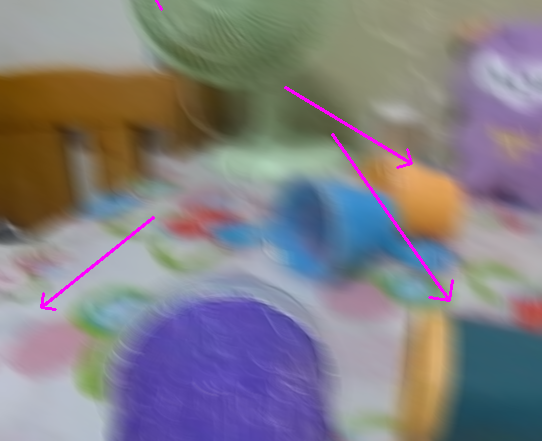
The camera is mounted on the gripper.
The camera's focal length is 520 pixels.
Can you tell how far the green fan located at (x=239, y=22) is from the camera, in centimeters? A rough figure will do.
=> 49 centimeters
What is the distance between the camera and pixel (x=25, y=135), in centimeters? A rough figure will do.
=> 88 centimeters
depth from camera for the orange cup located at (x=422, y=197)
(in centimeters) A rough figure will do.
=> 40 centimeters
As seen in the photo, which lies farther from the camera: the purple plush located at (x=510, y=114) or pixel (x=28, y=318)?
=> the purple plush located at (x=510, y=114)
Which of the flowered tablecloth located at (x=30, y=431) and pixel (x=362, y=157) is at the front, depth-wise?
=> the flowered tablecloth located at (x=30, y=431)
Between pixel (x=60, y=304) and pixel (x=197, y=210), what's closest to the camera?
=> pixel (x=60, y=304)
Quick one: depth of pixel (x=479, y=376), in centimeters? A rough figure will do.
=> 19 centimeters
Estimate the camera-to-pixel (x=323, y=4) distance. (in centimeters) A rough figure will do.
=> 48 centimeters
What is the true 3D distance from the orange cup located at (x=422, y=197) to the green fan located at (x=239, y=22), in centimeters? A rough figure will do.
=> 25 centimeters
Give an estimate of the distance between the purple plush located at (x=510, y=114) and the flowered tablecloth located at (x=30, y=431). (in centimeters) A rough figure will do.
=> 53 centimeters
